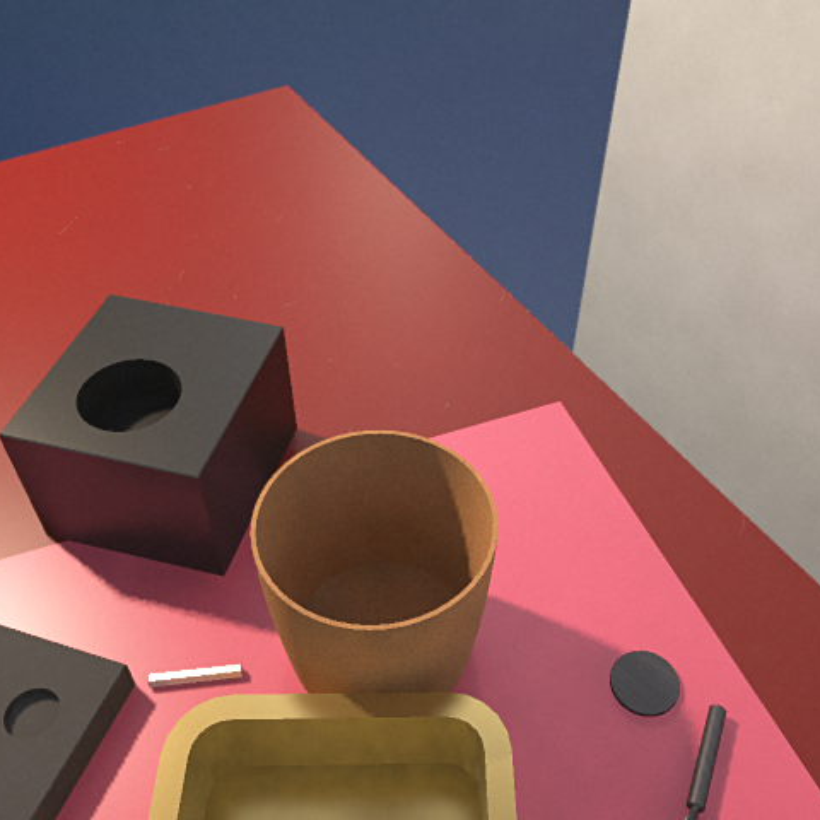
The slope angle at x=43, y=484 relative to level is 90°.
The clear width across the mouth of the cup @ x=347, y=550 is 7cm.
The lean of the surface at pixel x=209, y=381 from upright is 90°.
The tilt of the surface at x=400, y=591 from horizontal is 0°.
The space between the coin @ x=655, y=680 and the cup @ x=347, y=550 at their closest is 5cm.
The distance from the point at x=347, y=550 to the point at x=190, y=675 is 7cm.
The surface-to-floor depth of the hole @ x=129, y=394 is 2cm.
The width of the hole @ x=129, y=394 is 4cm.
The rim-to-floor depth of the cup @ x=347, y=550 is 7cm.
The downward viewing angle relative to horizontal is 46°.
